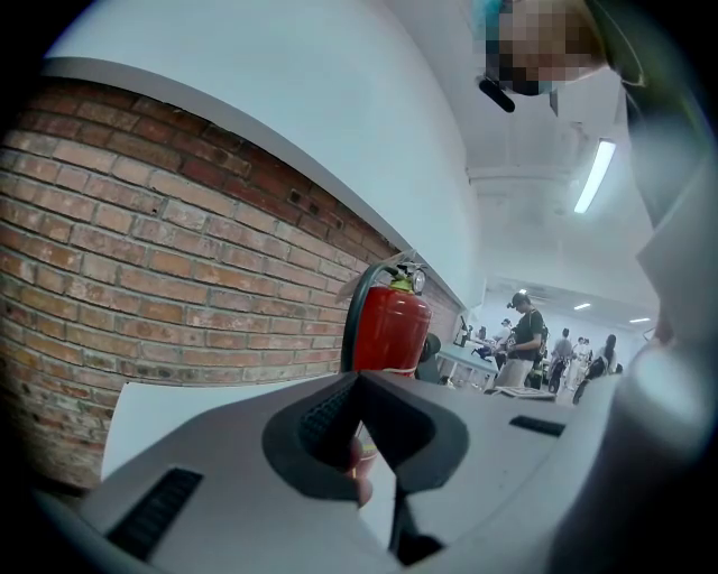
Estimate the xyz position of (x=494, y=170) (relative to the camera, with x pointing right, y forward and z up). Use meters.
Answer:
(1.458, 1.283, 1.245)

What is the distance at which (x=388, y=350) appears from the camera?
0.234m

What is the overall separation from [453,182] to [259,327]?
1.630 m

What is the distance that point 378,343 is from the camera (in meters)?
0.237

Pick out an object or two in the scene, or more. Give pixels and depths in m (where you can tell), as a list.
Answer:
- table [190, 398]
- brick wall [135, 259]
- fire extinguisher [390, 326]: 0.238 m

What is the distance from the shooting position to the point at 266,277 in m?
0.470

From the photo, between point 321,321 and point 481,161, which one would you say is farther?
point 481,161

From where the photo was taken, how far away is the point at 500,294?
380.5 centimetres

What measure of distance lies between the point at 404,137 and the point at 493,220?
2.823 m

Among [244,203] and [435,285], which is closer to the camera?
[244,203]

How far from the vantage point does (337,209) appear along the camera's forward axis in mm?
606

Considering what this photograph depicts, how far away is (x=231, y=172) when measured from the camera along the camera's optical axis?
13.15 inches

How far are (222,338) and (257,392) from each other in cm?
21.0

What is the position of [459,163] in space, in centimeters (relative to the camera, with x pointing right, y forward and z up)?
(98.2, 125.2, 119.7)

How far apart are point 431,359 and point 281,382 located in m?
1.052

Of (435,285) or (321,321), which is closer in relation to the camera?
(321,321)

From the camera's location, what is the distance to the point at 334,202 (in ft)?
1.941

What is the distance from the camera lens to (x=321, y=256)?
1.969 ft
